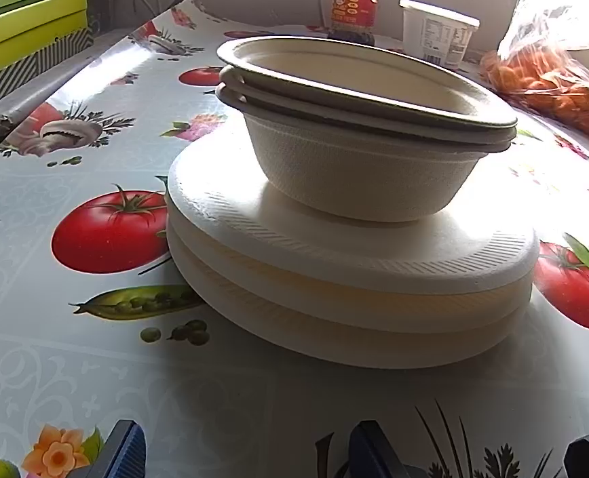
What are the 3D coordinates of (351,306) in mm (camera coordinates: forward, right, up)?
(127, 18, -20)

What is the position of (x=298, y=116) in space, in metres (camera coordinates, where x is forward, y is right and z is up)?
(0.133, 0.002, 0.040)

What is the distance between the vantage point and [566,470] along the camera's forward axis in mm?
110

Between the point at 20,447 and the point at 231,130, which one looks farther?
the point at 231,130

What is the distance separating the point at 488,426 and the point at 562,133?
445 millimetres

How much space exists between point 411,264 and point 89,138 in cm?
24.8

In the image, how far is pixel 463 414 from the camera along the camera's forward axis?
130 mm

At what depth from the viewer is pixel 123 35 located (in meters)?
0.639

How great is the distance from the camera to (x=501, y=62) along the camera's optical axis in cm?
48.6

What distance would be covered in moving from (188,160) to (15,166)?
0.151m

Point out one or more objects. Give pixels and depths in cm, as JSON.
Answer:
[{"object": "red-labelled jar", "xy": [356, 1], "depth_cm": 49.5}, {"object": "white tub", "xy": [437, 30], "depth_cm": 51.7}]

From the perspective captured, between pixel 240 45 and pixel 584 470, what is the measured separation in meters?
0.223

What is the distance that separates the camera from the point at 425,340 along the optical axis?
13.1 cm

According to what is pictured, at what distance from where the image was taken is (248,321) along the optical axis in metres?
0.138

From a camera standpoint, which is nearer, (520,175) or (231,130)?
(231,130)

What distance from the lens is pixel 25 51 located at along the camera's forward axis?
41.8 cm

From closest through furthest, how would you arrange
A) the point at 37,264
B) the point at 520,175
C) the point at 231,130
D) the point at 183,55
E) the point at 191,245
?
1. the point at 191,245
2. the point at 37,264
3. the point at 231,130
4. the point at 520,175
5. the point at 183,55

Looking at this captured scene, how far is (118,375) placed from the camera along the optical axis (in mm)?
130
